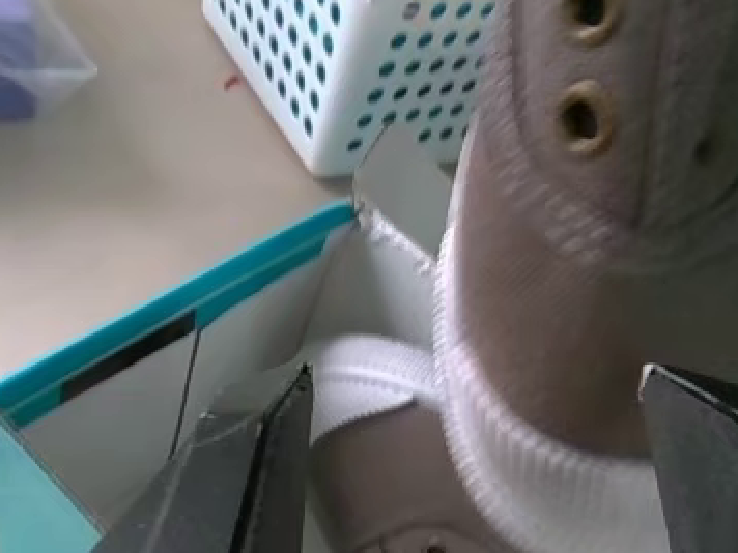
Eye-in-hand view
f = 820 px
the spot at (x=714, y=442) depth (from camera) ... 3.2 in
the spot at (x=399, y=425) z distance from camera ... 8.2 in
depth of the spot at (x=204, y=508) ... 2.7 in
